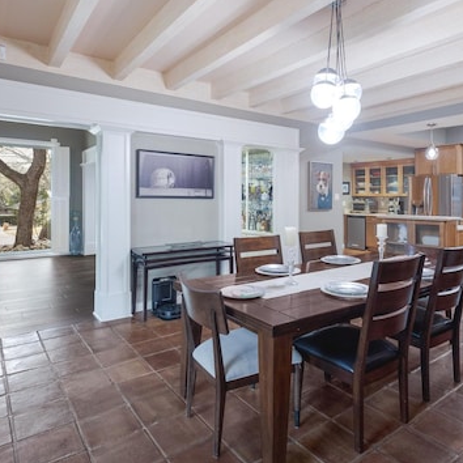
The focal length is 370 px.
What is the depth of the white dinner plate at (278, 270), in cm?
264.1
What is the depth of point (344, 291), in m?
2.074
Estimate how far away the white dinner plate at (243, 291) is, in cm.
206.6
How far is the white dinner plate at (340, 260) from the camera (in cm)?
306.2
